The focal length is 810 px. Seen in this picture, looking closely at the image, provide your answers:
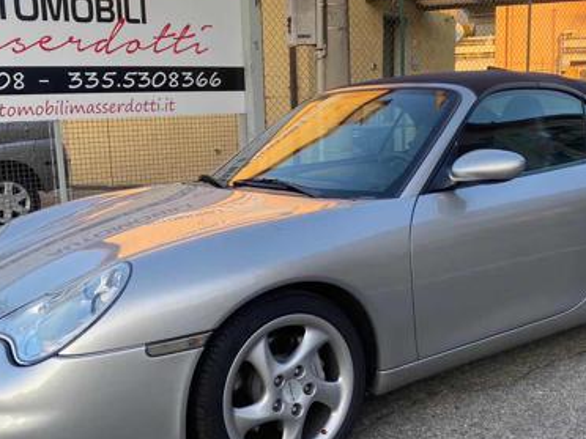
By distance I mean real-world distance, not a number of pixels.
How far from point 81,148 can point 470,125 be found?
20.8 feet

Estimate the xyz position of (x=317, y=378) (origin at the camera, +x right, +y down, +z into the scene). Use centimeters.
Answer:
(9, 57, 288)

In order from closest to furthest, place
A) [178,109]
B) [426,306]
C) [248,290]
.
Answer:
[248,290]
[426,306]
[178,109]

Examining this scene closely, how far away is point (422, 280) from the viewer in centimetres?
309

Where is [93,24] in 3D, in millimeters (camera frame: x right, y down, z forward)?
(-1699, -1663, 6991)

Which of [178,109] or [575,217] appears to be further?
[178,109]

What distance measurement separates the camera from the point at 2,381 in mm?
2393

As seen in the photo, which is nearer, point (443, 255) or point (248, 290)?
point (248, 290)

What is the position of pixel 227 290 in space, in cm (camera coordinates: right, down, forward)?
(-21, 23, 260)

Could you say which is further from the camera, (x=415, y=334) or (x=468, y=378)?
(x=468, y=378)

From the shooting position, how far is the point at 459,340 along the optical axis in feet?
10.7

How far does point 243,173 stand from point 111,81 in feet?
12.1

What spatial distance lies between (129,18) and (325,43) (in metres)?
1.72

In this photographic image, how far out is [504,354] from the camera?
4061mm

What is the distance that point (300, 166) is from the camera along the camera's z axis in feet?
12.1

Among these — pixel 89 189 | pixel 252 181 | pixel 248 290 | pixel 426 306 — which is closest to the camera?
pixel 248 290

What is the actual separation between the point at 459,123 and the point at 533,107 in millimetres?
583

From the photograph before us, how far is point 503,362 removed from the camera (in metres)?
3.95

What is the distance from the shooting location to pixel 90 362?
7.88 ft

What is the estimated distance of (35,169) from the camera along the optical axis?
24.1 ft

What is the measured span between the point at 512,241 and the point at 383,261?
0.70 metres

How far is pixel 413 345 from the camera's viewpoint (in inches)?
122

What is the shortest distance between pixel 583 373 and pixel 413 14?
10715 mm
